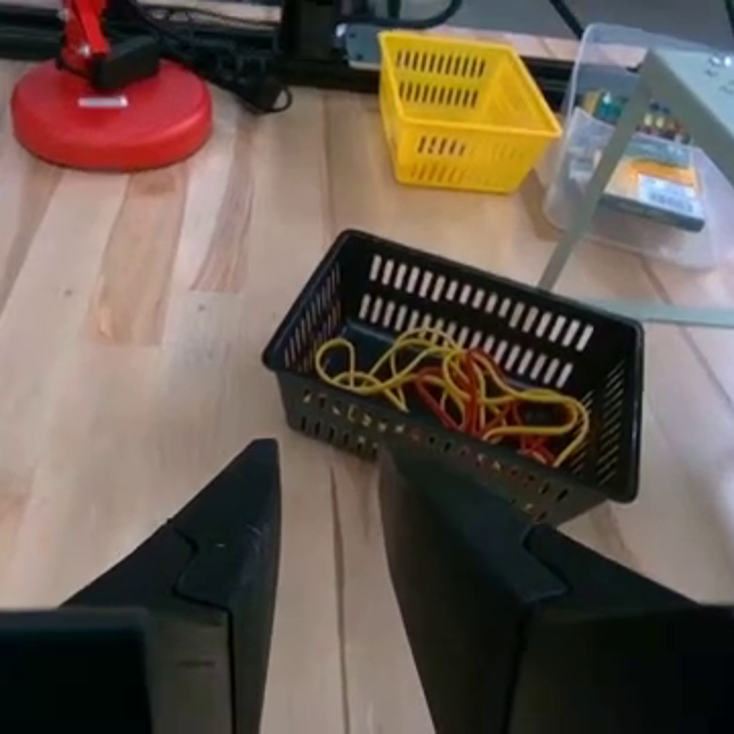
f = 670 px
Going by the picture from the wrist, should the gripper shift up or shift down to point at the yellow basket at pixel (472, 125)?
Answer: Up
For alignment with the yellow basket, would you move the gripper left or right?
Answer: Right
Please report the distance between the lens and the yellow basket.
Answer: 45.1 cm
